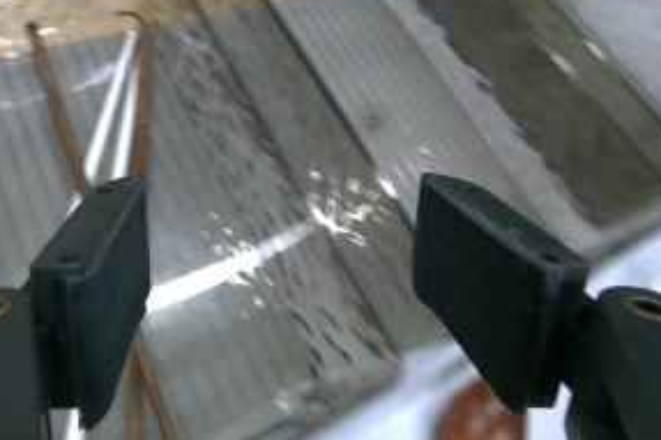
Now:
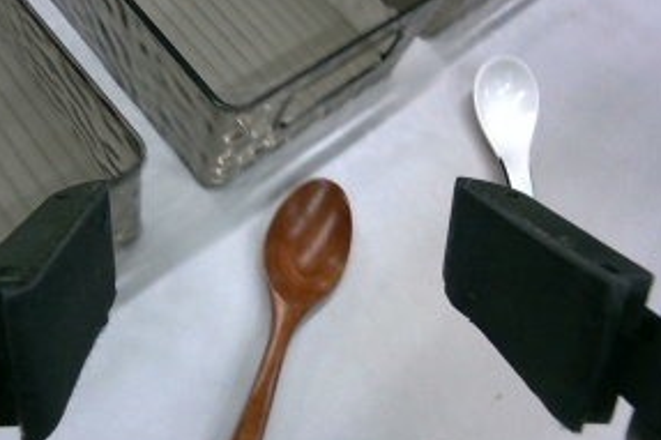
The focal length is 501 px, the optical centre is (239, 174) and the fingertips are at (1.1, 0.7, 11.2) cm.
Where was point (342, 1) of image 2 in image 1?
[522, 175]
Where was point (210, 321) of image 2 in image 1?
out of view
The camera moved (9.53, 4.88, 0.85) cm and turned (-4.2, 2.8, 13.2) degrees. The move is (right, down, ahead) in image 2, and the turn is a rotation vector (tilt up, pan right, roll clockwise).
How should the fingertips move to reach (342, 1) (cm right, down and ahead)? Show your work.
Same point in image 1: (522, 175)
Lens distortion: small
Corrected for the turn = (522, 175) rotated by (4.2, -2.8, -13.2) degrees = (481, 78)
Disparity in x = 481 - 342 = 139 px
Pixels from centre = 481 - 239 = 242 px
Depth = (focal length · move right - pixels from centre · move ahead) / disparity = (501 · 9.53 - 242 · 0.85) / 139 = (4774.53 - 205.7) / 139 = 4568.83 / 139 = 32.9 cm
Right of the camera = (x - centre x) · depth / focal length = (342 - 239) · 32.9 / 501 = 6.8 cm
Down from the camera = (y - centre y) · depth / focal length = (1 - 174) · 32.9 / 501 = -11.4 cm
Offset = (right, down, depth) - fingertips = (6.8, -11.4, 32.9) - (1.1, 0.7, 11.2) = (5.7, -12.1, 21.7) cm
Would the fingertips close on that exact spot? no
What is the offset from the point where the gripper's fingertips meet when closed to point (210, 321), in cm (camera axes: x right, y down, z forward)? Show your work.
Same point in image 1: out of view, so can't triangulate
Depth by eye ≈ 22.9 cm
Right of the camera = (x - centre x) · depth / focal length = (210 - 239) · 22.9 / 501 = -1.3 cm
Down from the camera = (y - centre y) · depth / focal length = (321 - 174) · 22.9 / 501 = 6.7 cm
Offset = (right, down, depth) - fingertips = (-1.3, 6.7, 22.9) - (1.1, 0.7, 11.2) = (-2.4, 6.0, 11.7) cm
Would the fingertips close on that exact spot? no
